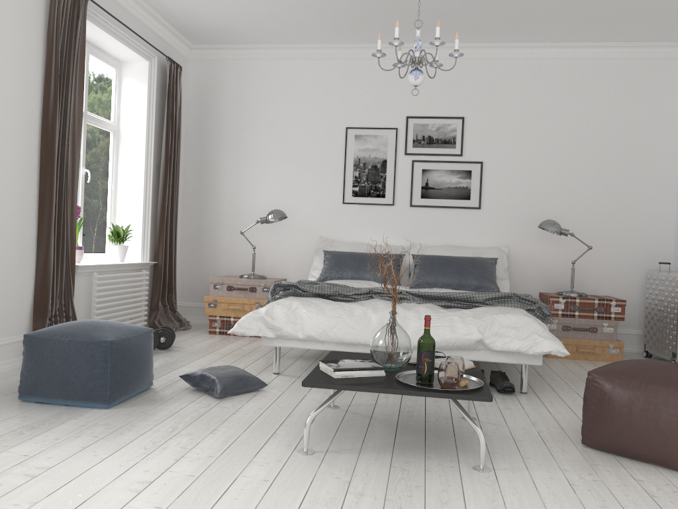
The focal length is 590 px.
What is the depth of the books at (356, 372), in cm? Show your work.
Endpoints: (319, 368), (385, 374)
Actual size ~ 31.2 cm
Apparent size = sqrt((385 - 319)**2 + (374 - 368)**2) = 66 px
Depth = focal length * actual size / apparent size = 590 * 31.2 / 66 = 278.9 cm
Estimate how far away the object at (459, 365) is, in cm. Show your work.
Endpoints: (459, 356), (459, 382)
Actual size ~ 12.1 cm
Apparent size = 382 - 356 = 26 px
Depth = focal length * actual size / apparent size = 590 * 12.1 / 26 = 274.6 cm
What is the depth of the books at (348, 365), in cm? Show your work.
Endpoints: (320, 365), (377, 363)
Actual size ~ 27.0 cm
Apparent size = sqrt((377 - 320)**2 + (365 - 363)**2) = 57 px
Depth = focal length * actual size / apparent size = 590 * 27.0 / 57 = 279.5 cm
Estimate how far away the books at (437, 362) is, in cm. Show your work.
Endpoints: (411, 358), (475, 366)
Actual size ~ 34.2 cm
Apparent size = sqrt((475 - 411)**2 + (366 - 358)**2) = 64 px
Depth = focal length * actual size / apparent size = 590 * 34.2 / 64 = 315.3 cm
